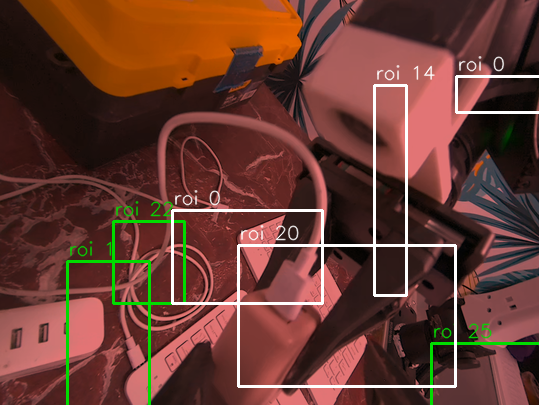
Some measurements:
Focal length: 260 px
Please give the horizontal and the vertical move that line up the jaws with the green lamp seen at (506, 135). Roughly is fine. right: 14 centimeters / up: 5 centimeters
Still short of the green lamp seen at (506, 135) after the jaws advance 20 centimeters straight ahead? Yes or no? no
